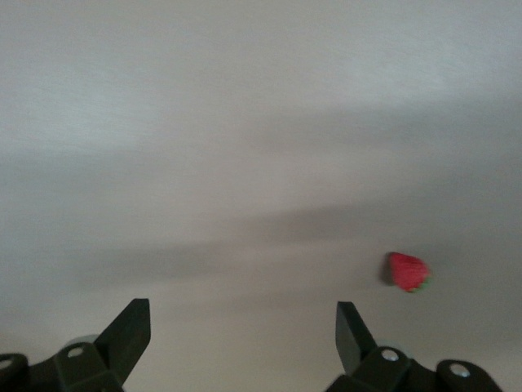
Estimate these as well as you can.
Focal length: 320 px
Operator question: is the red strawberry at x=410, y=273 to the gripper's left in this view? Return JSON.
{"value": false}
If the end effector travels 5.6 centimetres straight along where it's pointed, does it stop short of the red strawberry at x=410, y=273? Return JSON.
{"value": true}
